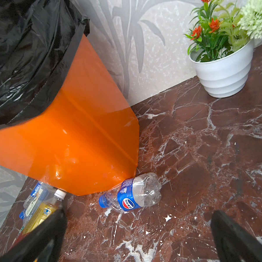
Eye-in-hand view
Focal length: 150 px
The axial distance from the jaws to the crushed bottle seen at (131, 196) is 15.4 cm.
